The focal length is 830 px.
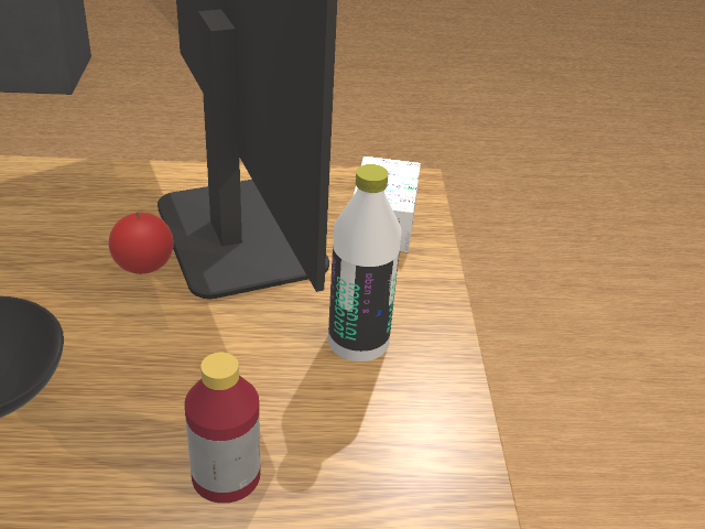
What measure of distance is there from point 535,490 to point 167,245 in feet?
3.155

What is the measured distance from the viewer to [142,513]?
716mm

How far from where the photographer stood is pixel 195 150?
2520 mm

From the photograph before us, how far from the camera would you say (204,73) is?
0.912 m

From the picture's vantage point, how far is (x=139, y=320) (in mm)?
910

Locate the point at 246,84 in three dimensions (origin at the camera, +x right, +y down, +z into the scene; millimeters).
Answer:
(-109, -185, 859)

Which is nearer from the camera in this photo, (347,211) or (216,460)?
(216,460)

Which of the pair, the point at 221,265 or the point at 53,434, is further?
the point at 221,265

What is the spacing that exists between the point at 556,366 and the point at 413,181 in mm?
954

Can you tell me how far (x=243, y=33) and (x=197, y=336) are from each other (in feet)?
1.045

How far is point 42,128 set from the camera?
2573 mm

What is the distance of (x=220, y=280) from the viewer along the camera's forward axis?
37.62 inches

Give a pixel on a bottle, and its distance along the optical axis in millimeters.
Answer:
(364, 270), 803 millimeters

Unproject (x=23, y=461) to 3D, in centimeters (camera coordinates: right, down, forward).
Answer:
(-29.6, 17.7, 75.2)

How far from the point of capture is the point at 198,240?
1.013 m

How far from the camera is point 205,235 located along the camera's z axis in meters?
1.023

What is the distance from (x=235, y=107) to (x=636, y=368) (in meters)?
1.297

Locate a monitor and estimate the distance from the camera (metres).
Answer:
(272,136), 0.803 metres

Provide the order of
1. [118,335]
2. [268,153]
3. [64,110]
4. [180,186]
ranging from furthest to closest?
1. [64,110]
2. [180,186]
3. [118,335]
4. [268,153]
